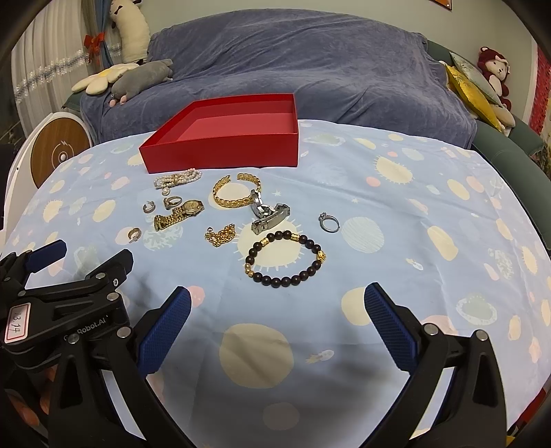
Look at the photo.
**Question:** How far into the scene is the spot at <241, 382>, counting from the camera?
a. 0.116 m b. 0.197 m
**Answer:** a. 0.116 m

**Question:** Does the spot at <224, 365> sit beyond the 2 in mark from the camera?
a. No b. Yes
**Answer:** b. Yes

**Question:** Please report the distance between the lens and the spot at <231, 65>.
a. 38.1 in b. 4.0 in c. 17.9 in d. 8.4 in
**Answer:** a. 38.1 in

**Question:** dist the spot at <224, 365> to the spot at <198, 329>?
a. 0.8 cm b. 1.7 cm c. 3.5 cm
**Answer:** c. 3.5 cm

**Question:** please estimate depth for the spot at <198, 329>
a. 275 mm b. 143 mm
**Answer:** b. 143 mm

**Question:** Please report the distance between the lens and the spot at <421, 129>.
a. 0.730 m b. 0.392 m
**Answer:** a. 0.730 m

